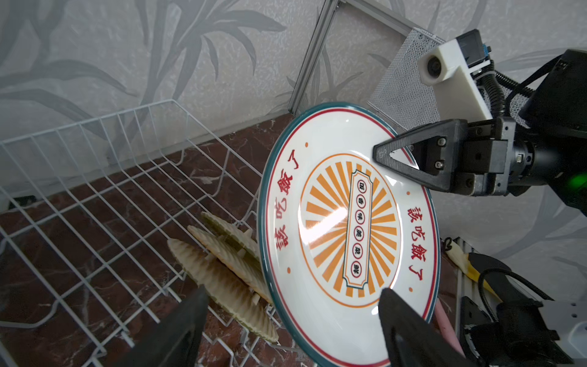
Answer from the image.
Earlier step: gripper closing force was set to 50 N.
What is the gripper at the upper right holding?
A decorated plate
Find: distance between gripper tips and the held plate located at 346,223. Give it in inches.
3.9 inches
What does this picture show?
A robot gripper holds a patterned plate next to a white wire rack with yellowish dishes.
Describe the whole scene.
A black robot gripper on the right holds a decorated plate with an orange sunburst and red Chinese characters. To the left, a white wire rack stands on a dark reddish-brown surface, with some yellowish ridged dishes beside the plate. The wall behind is pale with a grey leaf pattern.
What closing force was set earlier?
50 N
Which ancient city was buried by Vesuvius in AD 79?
Pompeii
